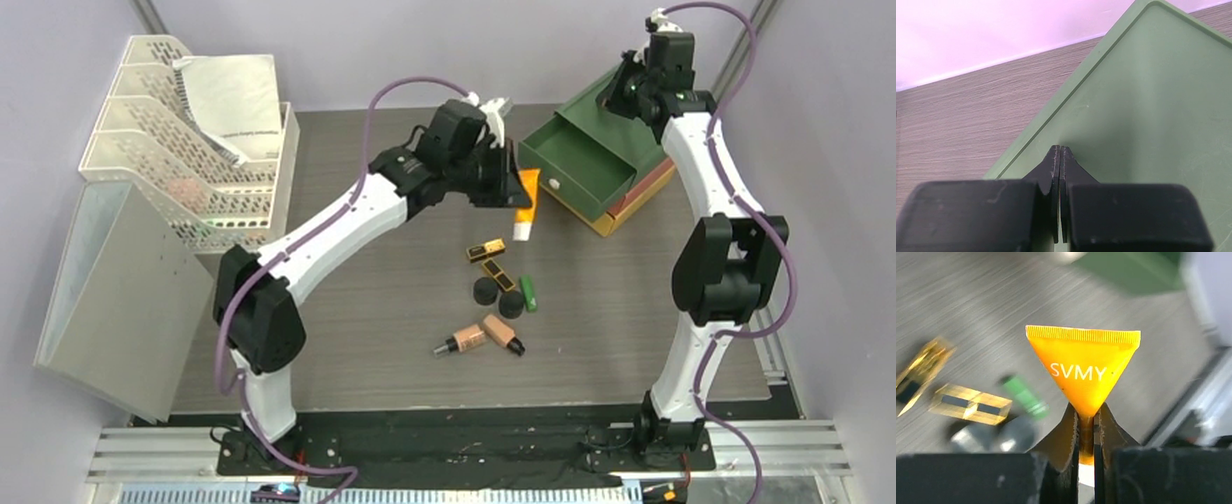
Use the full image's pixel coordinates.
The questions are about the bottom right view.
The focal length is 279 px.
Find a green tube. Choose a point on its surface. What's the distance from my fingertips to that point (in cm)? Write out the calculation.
Where the fingertips would meet: pixel (1089, 404), depth: about 14.9 cm
Green tube: pixel (1025, 397), depth: about 35.8 cm
Ahead = object depth - fingertip depth = 35.8 - 14.9 = 20.9 cm
Right of the fingertips: about -8.8 cm
Down from the fingertips: about 1.7 cm
Total distance = sqrt(ahead^2 + right^2 + down^2) = sqrt(20.9^2 + (-8.8)^2 + 1.7^2) = 22.7 cm
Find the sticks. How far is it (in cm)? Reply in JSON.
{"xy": [969, 403], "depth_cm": 31.1}
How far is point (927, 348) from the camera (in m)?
0.28
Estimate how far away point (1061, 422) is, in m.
0.11
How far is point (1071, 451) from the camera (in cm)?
8.2
